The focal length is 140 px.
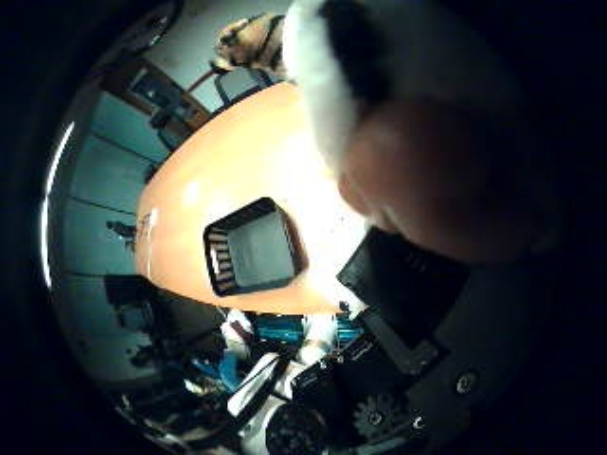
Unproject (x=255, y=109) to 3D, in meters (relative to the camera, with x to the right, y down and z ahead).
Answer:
(-0.305, -0.764, 0.764)

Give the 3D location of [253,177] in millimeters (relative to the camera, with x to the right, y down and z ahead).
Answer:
(-233, -225, 658)

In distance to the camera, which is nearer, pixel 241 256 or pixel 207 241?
pixel 207 241

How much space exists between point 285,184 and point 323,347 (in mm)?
612

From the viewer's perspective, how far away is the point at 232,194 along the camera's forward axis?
2.243 feet

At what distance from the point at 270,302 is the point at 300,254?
244 millimetres

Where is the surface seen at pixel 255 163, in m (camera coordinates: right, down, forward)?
(-0.231, -0.299, 0.669)

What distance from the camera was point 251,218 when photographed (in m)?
0.59

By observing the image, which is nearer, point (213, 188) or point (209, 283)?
point (209, 283)

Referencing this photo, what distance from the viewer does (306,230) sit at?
0.54m

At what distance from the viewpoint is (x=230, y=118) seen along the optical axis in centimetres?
83.6

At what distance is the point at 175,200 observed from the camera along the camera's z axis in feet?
2.93

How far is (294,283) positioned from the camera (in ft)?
1.71

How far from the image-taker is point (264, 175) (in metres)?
0.64

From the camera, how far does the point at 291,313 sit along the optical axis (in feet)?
1.66

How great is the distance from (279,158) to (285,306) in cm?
64.4

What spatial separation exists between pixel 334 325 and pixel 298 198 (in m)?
0.52

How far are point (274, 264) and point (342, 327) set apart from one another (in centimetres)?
37.0

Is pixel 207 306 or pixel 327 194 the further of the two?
pixel 207 306

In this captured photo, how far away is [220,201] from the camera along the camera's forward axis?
70.2 centimetres

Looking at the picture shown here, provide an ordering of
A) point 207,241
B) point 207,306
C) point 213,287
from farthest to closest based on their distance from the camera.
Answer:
point 207,306 → point 207,241 → point 213,287

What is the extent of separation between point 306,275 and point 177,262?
931mm

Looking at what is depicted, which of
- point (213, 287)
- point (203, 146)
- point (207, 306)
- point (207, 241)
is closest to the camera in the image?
point (213, 287)
